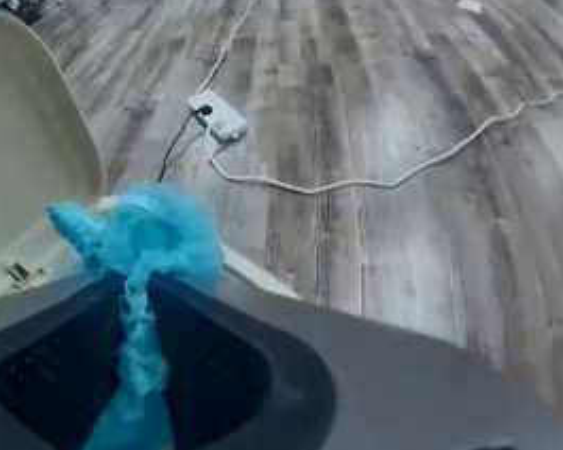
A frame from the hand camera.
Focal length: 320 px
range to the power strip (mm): 908
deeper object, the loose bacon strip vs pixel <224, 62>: Loose bacon strip not found.
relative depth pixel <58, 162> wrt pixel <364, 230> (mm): -539
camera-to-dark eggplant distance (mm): Not found.
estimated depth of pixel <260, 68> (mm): 1088
